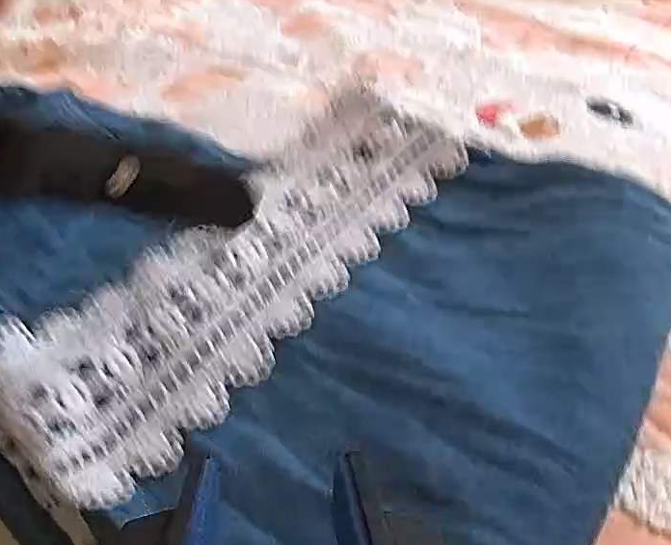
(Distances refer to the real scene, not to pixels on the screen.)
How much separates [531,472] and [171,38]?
0.430 metres

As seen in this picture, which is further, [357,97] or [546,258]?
[357,97]

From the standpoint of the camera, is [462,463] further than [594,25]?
No

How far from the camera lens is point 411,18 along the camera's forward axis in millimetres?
458

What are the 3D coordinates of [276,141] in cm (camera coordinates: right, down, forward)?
(-3.1, -7.1, 31.3)

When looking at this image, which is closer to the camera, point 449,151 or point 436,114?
point 449,151

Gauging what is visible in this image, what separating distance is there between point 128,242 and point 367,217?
0.322ft

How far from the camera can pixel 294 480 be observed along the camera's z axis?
15.0 cm

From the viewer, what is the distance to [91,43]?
45.2 centimetres

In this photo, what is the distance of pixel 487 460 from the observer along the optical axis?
0.485ft

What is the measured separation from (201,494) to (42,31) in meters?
0.525

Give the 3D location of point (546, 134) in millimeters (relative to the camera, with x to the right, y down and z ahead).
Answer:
(117, -78, 310)

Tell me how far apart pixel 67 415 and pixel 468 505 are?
111mm

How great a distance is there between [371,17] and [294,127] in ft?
0.646

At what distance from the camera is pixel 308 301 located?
0.189 meters

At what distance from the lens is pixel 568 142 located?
1.001 feet

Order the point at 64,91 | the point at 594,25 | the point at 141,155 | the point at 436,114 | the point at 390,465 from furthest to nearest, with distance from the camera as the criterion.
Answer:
the point at 594,25
the point at 436,114
the point at 64,91
the point at 390,465
the point at 141,155

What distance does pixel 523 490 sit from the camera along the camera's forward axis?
14.1 cm

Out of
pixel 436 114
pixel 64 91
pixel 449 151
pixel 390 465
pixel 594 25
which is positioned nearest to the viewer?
pixel 390 465

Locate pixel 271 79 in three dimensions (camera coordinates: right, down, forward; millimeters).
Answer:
(-40, -128, 377)

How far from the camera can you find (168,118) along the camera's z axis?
0.344 metres

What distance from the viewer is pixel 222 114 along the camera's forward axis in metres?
0.342

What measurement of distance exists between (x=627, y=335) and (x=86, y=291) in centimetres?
19.3
